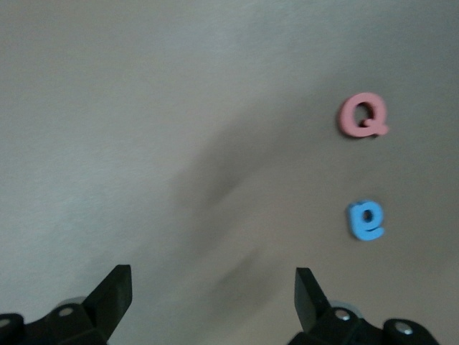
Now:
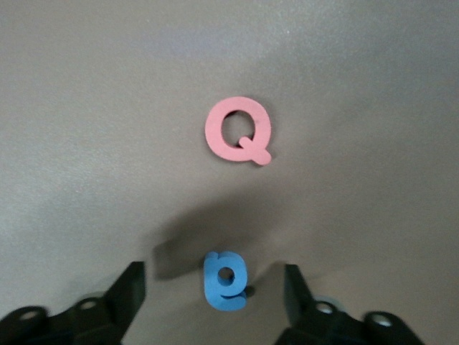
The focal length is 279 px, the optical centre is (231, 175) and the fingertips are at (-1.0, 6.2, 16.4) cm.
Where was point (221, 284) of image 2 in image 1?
[364, 222]
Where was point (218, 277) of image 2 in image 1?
[361, 217]
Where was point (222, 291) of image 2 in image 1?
[366, 227]
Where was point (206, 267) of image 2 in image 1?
[351, 213]
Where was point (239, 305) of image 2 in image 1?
[379, 234]
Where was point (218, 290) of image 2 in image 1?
[362, 227]
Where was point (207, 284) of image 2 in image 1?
[354, 225]
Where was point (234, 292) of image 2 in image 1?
[374, 226]
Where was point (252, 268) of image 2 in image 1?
[385, 206]
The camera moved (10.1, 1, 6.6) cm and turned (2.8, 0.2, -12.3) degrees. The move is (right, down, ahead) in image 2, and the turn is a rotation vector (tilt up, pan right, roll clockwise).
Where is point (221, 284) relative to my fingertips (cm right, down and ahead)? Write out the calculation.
In image 1: (364, 222)
Lens distortion: small
Without the rotation = (364, 222) rotated by (-2.8, -0.2, 12.3) degrees = (350, 264)
Shift in x = 350 − 221 = 129 px
Pixels from centre = 350 − 231 = 119 px
Depth = (focal length × move right − pixels from centre × move ahead) ÷ shift = (279 × 10.1 − 119 × 6.6) ÷ 129 = (2817.9 − 785.4) ÷ 129 = 2032.5 ÷ 129 = 15.8 cm
Right of the camera = (x − centre x) × depth ÷ focal length = (221 − 231) × 15.8 ÷ 279 = -0.6 cm
Down from the camera = (y − centre y) × depth ÷ focal length = (284 − 175) × 15.8 ÷ 279 = 6.2 cm
Offset = (right, down, depth) − fingertips = (-0.6, 6.2, 15.8) − (-1.0, 6.2, 16.4) = (0.4, 0.0, -0.6) cm
If I closed now, would that point be between the fingertips? yes
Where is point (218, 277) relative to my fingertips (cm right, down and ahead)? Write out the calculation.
In image 1: (361, 217)
Lens distortion: small
Without the rotation = (361, 217) rotated by (-2.8, -0.2, 12.3) degrees = (348, 258)
Shift in x = 348 − 218 = 130 px
Pixels from centre = 348 − 231 = 117 px
Depth = (focal length × move right − pixels from centre × move ahead) ÷ shift = (279 × 10.1 − 117 × 6.6) ÷ 130 = (2817.9 − 772.2) ÷ 130 = 2045.7 ÷ 130 = 15.7 cm
Right of the camera = (x − centre x) × depth ÷ focal length = (218 − 231) × 15.7 ÷ 279 = -0.7 cm
Down from the camera = (y − centre y) × depth ÷ focal length = (277 − 175) × 15.7 ÷ 279 = 5.7 cm
Offset = (right, down, depth) − fingertips = (-0.7, 5.7, 15.7) − (-1.0, 6.2, 16.4) = (0.3, -0.5, -0.7) cm
If I closed now, would that point be between the fingertips? yes
